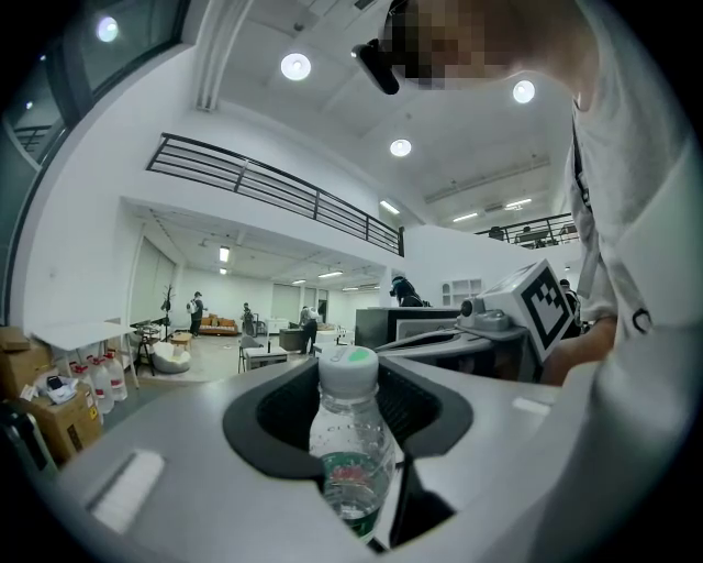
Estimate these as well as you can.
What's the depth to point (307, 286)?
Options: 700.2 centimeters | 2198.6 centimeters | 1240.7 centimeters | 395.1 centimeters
700.2 centimeters
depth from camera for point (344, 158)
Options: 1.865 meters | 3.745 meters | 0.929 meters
3.745 meters
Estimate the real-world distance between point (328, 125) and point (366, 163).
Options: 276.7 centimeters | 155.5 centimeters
155.5 centimeters
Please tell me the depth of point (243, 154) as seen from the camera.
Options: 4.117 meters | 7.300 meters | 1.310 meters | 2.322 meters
2.322 meters
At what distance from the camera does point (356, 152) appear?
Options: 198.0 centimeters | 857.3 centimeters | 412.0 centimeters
412.0 centimeters
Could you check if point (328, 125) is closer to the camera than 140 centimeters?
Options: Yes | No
No
